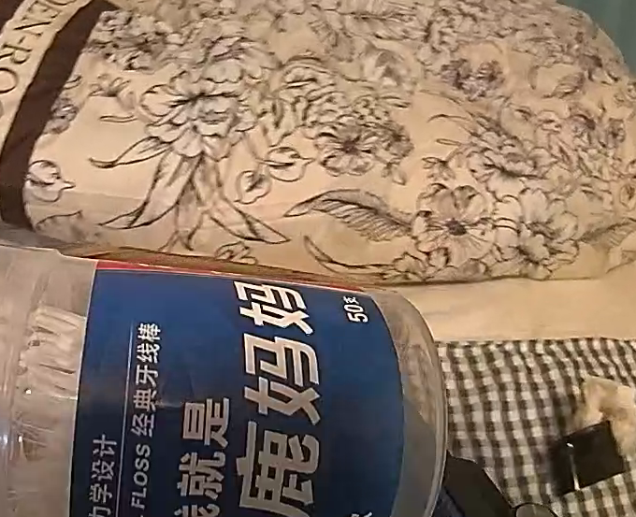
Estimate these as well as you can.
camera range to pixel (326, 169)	58.4 cm.
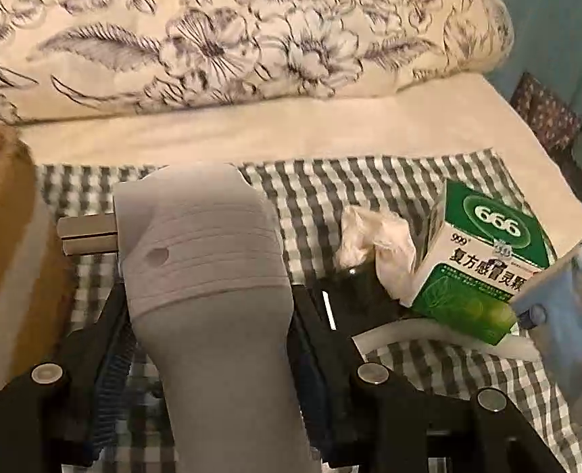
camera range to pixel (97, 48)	34.6 cm.
